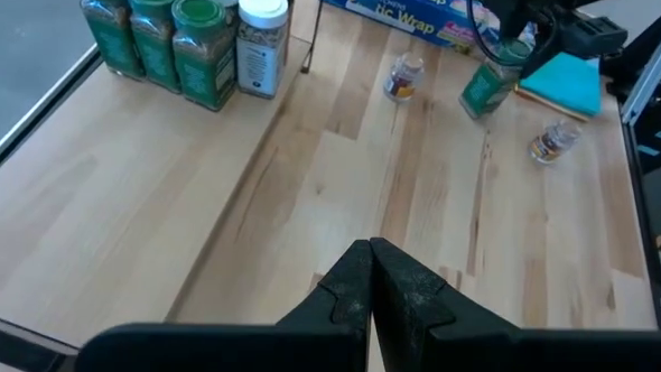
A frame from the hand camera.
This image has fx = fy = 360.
<question>Distance of the spot at pixel column 640, row 54 from the lens, in inches? Leave out the unit.</question>
<answer>23.4</answer>
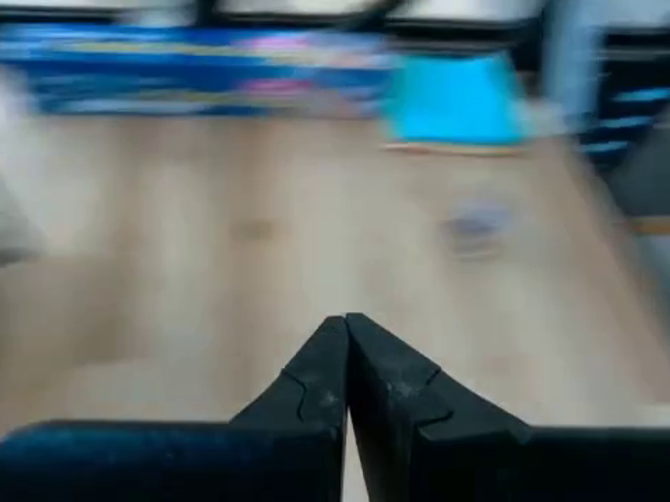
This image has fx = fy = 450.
<question>Distance of the spot at pixel column 321, row 414 from the lens, in inches? Leave out the unit.</question>
<answer>2.4</answer>
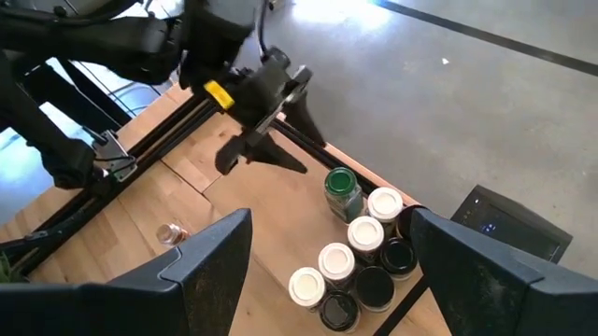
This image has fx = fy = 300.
<question>Distance of the spot at pixel column 119, row 70 from the lens, in inches? Leave out the unit.</question>
<answer>14.4</answer>
